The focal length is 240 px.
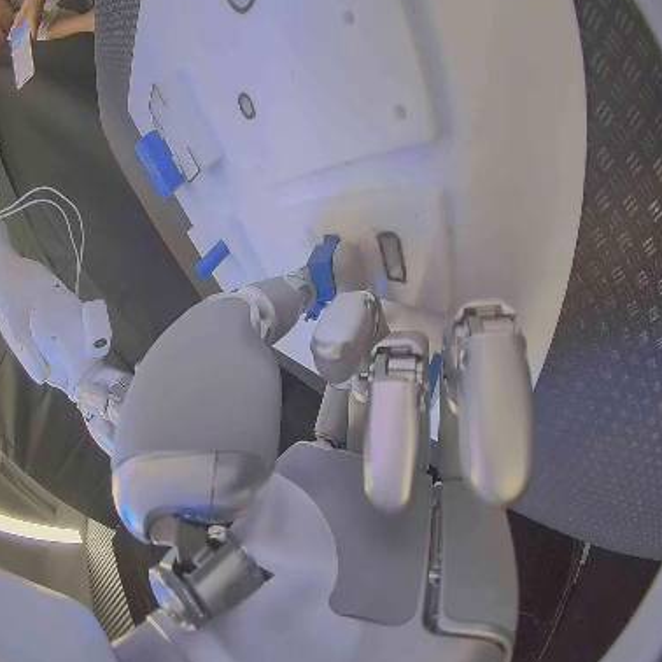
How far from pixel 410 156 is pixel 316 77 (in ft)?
0.144

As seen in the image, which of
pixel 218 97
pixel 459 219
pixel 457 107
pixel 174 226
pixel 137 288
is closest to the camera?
pixel 457 107

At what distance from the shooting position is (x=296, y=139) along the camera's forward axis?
96 millimetres

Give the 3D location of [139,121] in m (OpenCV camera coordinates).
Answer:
(-0.237, -0.210, 0.188)

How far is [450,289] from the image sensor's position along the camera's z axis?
10.4cm

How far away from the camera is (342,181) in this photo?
105 mm

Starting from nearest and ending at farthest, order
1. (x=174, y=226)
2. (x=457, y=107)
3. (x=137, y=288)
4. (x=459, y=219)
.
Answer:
(x=457, y=107)
(x=459, y=219)
(x=174, y=226)
(x=137, y=288)

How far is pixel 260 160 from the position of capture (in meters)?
0.121

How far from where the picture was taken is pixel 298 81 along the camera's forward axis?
74mm

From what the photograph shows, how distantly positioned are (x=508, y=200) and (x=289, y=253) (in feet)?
0.456

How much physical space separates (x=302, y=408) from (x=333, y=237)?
2.904 ft

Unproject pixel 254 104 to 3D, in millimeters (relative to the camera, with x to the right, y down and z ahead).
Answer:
(-36, -91, 93)

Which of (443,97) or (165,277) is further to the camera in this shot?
(165,277)

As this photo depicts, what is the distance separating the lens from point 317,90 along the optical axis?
73 millimetres

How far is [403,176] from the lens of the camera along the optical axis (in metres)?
0.086

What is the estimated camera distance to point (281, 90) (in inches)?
3.19

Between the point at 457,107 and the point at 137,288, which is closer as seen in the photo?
the point at 457,107

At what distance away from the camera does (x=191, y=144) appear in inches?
5.09

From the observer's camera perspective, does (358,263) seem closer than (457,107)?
No

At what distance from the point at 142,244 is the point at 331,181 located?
1117 millimetres

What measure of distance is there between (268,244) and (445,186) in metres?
0.143

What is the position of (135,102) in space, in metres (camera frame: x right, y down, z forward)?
(-0.224, -0.214, 0.164)

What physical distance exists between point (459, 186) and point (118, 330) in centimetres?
129.9
